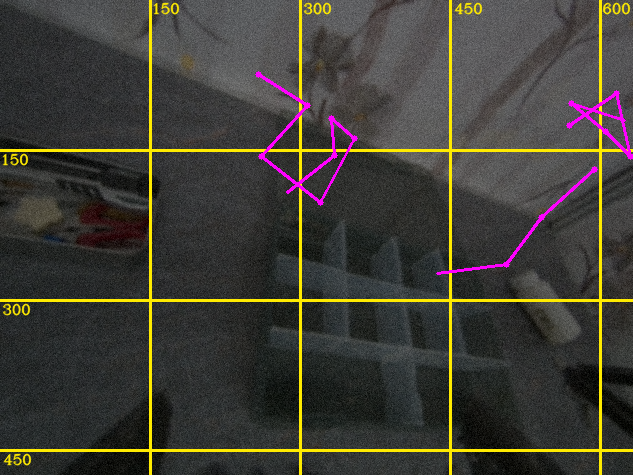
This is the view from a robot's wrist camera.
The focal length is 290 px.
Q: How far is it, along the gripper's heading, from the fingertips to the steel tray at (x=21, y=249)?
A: about 5.6 inches
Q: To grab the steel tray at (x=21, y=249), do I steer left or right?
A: left
